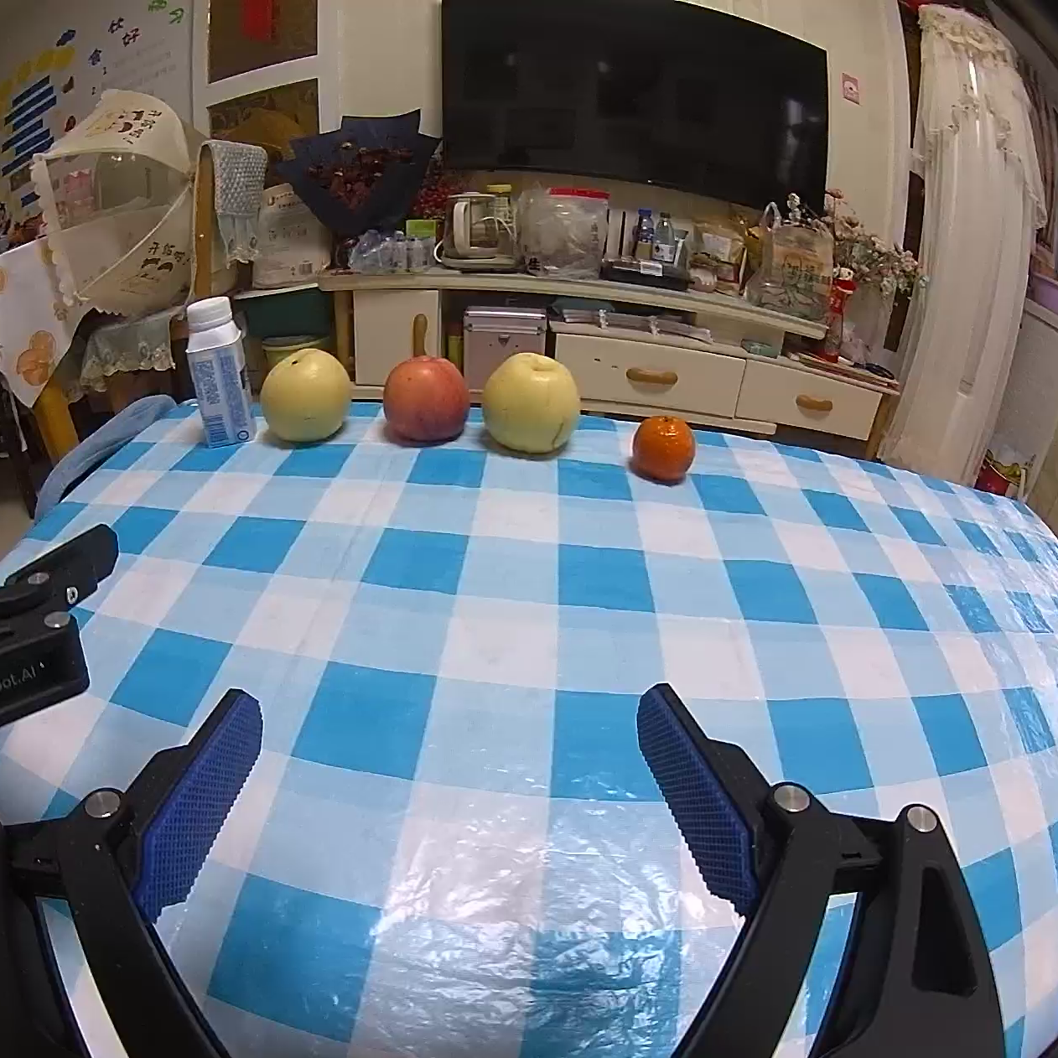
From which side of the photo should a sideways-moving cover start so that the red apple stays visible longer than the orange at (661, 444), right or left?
right
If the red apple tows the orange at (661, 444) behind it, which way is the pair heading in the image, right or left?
left
